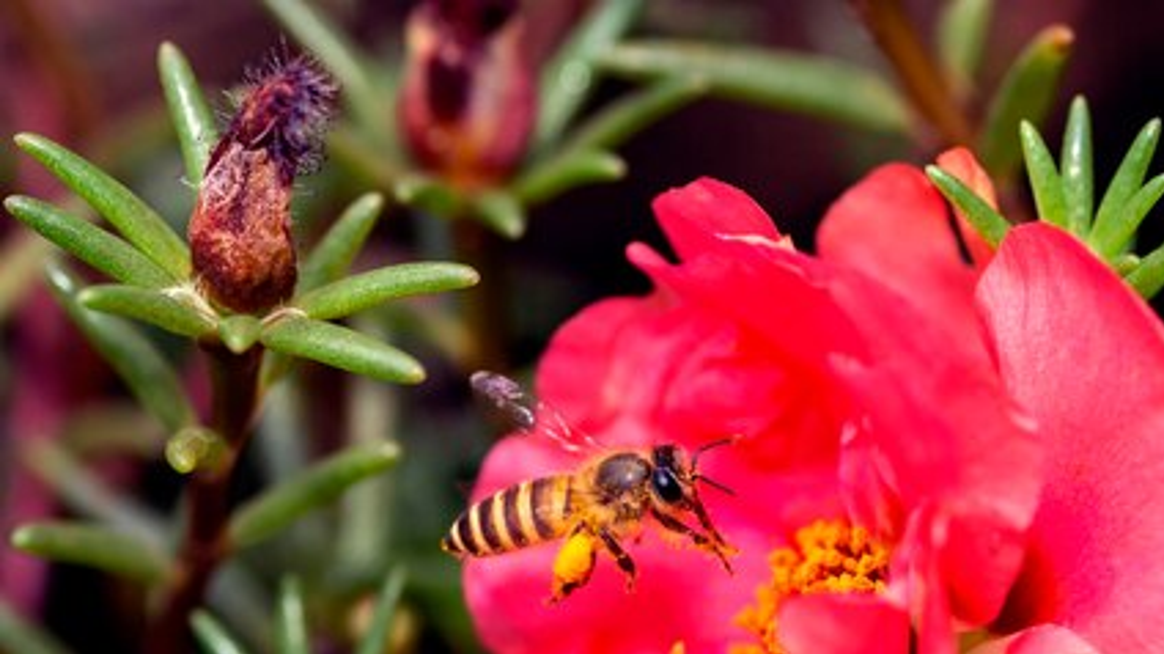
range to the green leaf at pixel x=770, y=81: 188 millimeters
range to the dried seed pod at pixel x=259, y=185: 142 millimeters
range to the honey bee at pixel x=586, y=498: 148 millimeters
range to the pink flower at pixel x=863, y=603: 130 millimeters
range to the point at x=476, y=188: 179 millimeters
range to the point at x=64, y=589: 219 millimeters
